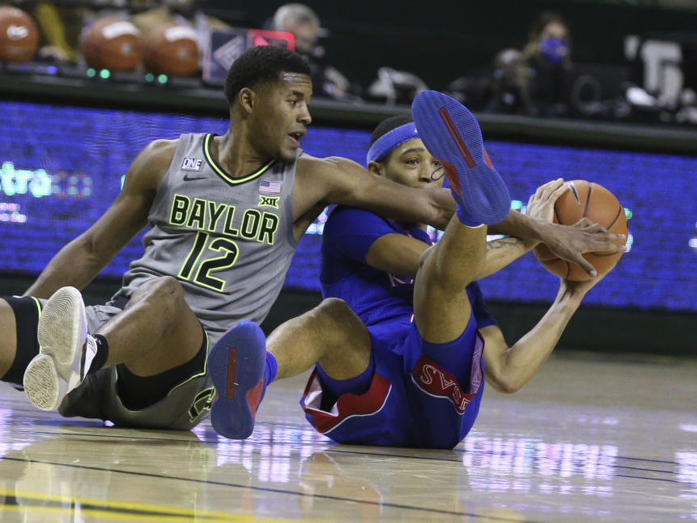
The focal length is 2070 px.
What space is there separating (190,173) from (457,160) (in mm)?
1558

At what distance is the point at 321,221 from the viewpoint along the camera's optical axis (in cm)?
1570

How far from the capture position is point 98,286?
15.2 metres

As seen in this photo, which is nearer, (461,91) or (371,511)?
(371,511)

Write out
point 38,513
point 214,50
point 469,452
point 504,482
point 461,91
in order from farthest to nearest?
point 461,91, point 214,50, point 469,452, point 504,482, point 38,513

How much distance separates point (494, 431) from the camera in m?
7.86

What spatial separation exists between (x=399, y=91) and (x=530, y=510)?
1231 cm

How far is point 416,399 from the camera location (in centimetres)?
631

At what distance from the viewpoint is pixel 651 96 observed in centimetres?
1861

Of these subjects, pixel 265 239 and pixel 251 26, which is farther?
pixel 251 26

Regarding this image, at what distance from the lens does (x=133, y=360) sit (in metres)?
5.81

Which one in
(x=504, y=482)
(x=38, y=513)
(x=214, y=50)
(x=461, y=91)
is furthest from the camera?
(x=461, y=91)

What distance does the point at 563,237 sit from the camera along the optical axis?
6.62 metres

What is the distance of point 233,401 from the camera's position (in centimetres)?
537

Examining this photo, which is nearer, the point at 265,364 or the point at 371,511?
the point at 371,511

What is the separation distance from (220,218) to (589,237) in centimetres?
121

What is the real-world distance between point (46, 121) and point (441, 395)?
932 centimetres

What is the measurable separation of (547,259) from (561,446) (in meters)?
0.64

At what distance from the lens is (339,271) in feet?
22.8

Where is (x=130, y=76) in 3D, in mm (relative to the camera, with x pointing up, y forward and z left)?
(1360, 15178, 1599)

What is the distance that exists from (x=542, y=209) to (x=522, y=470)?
1.53 meters

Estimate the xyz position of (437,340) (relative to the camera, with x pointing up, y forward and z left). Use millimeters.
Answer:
(-225, 5884, -254)

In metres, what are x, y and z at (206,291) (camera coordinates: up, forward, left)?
(-0.09, 6.47, 0.45)
